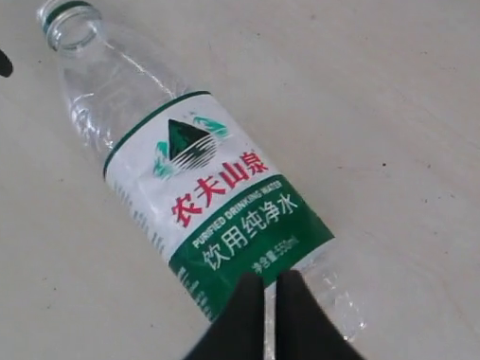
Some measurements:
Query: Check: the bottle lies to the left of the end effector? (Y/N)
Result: Y.
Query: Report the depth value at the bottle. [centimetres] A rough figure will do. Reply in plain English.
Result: In camera coordinates, the bottle has a depth of 19 cm.
